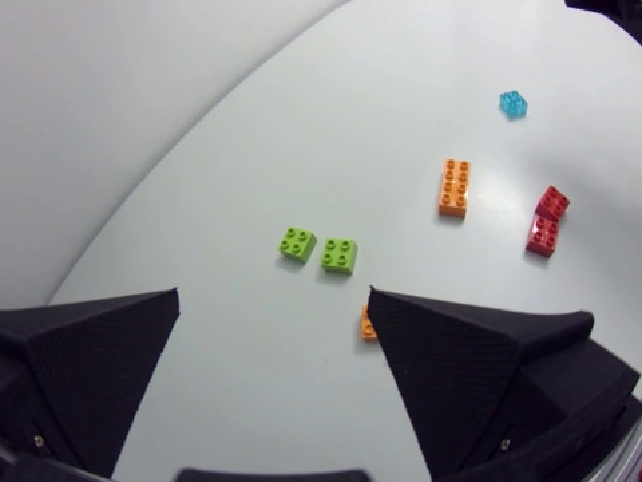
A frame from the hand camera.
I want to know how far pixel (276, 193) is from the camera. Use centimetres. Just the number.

41.0

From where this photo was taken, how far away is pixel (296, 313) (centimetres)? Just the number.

32.0

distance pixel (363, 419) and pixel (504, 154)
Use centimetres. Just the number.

33.5

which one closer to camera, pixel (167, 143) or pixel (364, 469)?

pixel (364, 469)

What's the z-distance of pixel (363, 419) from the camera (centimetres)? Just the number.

24.8

